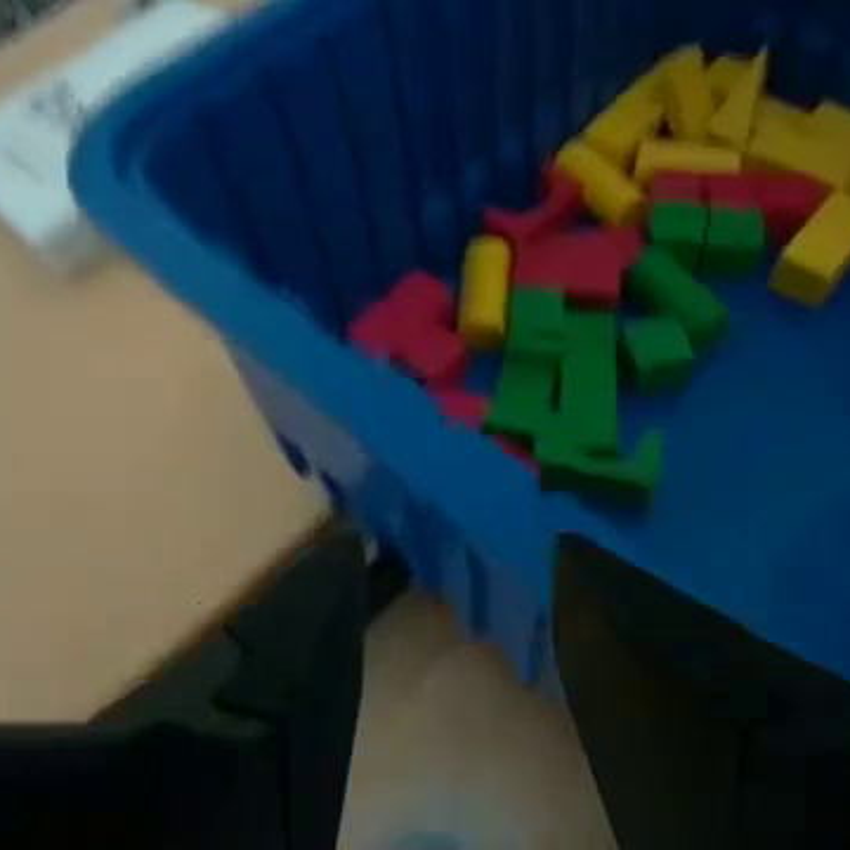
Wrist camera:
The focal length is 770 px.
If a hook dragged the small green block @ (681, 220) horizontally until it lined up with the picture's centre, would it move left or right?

left

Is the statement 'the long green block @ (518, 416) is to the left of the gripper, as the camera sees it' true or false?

false

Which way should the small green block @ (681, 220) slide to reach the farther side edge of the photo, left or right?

left

